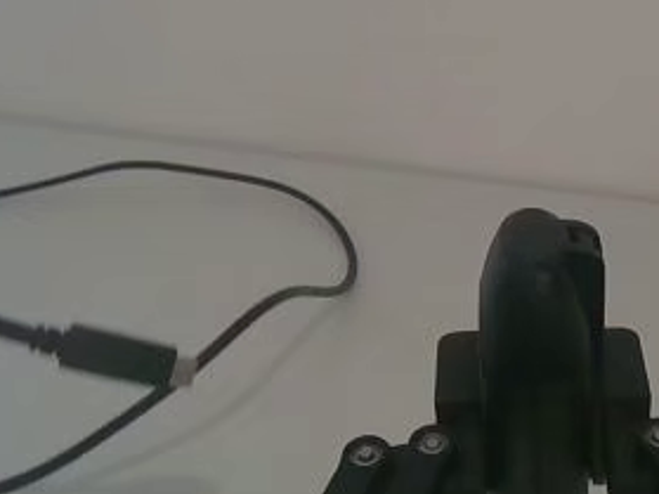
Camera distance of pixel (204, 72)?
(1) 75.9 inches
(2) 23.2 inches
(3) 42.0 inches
2
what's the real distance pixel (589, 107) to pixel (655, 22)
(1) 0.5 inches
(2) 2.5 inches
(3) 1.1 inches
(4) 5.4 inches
2
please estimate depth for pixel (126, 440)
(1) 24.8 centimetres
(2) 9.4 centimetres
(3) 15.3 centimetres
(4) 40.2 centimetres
4
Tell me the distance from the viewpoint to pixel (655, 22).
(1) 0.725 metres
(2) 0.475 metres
2
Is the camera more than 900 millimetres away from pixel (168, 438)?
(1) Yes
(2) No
2
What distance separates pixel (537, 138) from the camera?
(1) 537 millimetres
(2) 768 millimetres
1
